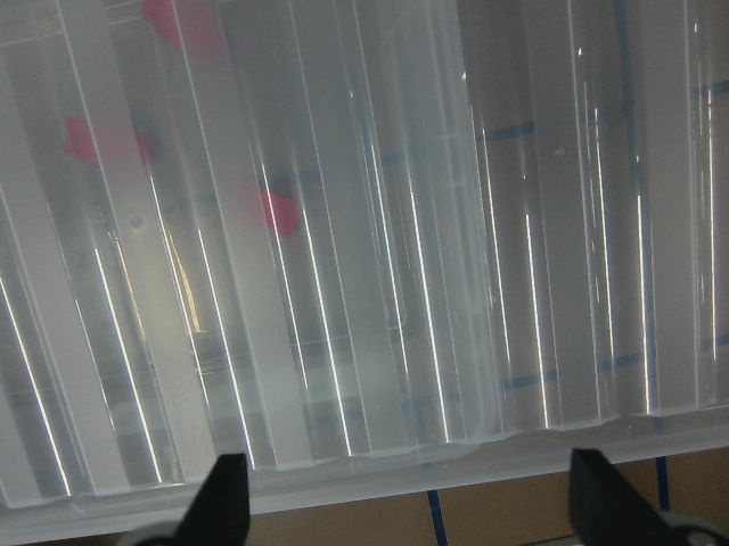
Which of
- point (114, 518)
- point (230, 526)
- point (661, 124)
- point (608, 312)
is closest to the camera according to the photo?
point (230, 526)

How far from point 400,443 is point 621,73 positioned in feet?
0.869

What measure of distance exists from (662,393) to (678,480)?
0.309 meters

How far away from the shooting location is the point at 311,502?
355 millimetres

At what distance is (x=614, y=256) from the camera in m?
0.324

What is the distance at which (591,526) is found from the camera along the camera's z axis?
0.132 meters

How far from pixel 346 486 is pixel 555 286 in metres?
0.190

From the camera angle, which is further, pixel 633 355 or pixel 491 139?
pixel 633 355

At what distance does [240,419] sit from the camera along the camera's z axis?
35.3cm

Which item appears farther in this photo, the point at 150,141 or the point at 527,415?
the point at 527,415

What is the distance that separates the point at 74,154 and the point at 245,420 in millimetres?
199

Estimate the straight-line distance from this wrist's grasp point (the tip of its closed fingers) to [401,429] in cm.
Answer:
19.7

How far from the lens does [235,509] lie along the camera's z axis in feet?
0.430

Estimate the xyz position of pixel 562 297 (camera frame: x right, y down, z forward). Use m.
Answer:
(0.119, 0.018, 0.330)

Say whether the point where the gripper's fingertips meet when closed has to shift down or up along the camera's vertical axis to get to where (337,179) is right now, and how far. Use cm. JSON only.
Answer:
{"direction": "up", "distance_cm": 11.5}

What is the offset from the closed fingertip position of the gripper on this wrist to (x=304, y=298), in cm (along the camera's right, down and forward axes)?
(-5.3, -4.1, 17.5)

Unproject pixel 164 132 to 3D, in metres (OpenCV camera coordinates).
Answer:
(-0.123, -0.082, 0.314)

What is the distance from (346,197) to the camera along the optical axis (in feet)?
1.050

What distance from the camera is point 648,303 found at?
1.084 ft

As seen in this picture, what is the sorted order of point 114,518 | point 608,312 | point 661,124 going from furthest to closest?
point 114,518
point 608,312
point 661,124

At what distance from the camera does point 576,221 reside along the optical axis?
0.319 m

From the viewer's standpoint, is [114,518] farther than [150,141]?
Yes

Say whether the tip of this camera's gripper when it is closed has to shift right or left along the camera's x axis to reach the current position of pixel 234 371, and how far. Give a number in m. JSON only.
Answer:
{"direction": "left", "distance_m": 0.101}

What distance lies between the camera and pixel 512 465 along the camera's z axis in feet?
1.128

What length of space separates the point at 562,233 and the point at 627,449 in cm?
14.8

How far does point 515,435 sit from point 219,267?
0.222 metres

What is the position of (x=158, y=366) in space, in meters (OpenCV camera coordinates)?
(-0.140, 0.064, 0.347)
